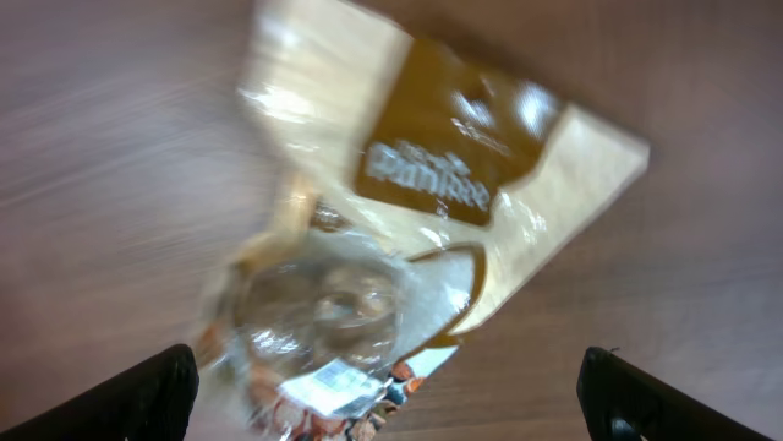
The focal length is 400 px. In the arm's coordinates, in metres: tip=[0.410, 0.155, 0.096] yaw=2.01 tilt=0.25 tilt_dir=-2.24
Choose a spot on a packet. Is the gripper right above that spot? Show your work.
Packet: at (458, 169)
Spot straight below the gripper: (412, 246)
Gap right in the picture ≈ 0.021 m
Gap up in the picture ≈ 0.039 m
Picture right, in the arm's axes = (cos(yaw), sin(yaw)) = (cos(2.01), sin(2.01)) = (-0.425, 0.905)
Picture up, in the arm's axes = (-sin(yaw), cos(yaw)) = (-0.905, -0.425)
Move = gap right * picture right + gap up * picture up = 0.021 * (-0.425, 0.905) + 0.039 * (-0.905, -0.425) = (-0.044, 0.002) m
Target = tip + move = (0.410, 0.155) + (-0.044, 0.002) = (0.366, 0.157) m
Distance to move = sqrt((-0.044)^2 + 0.002^2) = 0.044 m
Lined up (within 0.02 m)? 0.044 >= 0.02, so no
